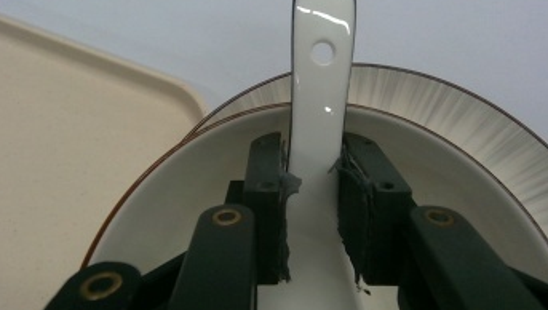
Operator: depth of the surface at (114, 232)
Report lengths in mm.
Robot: Around 89 mm
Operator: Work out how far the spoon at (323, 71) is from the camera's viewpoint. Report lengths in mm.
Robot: Around 87 mm
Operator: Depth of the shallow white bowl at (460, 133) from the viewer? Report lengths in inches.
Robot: Around 6.0 in
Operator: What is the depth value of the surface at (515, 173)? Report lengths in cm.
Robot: Around 14.5 cm
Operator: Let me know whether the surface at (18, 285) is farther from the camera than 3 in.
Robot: Yes
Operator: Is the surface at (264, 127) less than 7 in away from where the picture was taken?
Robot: Yes
